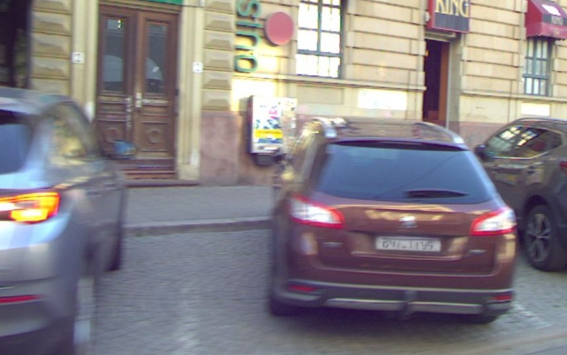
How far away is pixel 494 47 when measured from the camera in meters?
15.7

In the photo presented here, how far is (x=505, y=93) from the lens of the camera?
16.0m

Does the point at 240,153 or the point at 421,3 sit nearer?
the point at 240,153

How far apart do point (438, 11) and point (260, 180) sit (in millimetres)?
5516

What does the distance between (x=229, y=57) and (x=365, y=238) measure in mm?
8201

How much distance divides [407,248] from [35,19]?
783cm

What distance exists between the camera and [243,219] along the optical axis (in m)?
8.59

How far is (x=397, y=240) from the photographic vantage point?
428 cm

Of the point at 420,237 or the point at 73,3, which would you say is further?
the point at 73,3

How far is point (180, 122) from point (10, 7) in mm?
3291

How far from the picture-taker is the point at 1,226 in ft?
9.93

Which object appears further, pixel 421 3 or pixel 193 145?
pixel 421 3

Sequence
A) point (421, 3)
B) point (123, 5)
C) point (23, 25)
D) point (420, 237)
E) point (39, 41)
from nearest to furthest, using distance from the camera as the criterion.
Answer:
point (420, 237) → point (23, 25) → point (39, 41) → point (123, 5) → point (421, 3)

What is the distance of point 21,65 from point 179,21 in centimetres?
320

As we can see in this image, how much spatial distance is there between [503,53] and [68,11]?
409 inches

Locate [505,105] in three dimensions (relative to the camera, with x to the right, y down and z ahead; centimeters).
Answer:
(549, -172, 1611)

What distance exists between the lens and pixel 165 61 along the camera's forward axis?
11478 millimetres

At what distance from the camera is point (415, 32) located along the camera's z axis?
14.3 m

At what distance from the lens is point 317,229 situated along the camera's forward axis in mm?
4313

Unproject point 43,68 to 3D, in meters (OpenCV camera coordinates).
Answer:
(-3.74, -1.63, 10.21)

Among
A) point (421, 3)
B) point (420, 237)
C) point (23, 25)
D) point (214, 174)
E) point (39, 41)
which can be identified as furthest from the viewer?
point (421, 3)

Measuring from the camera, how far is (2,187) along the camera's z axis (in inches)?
118

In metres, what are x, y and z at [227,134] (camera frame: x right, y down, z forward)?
(-1.02, -0.77, 11.94)
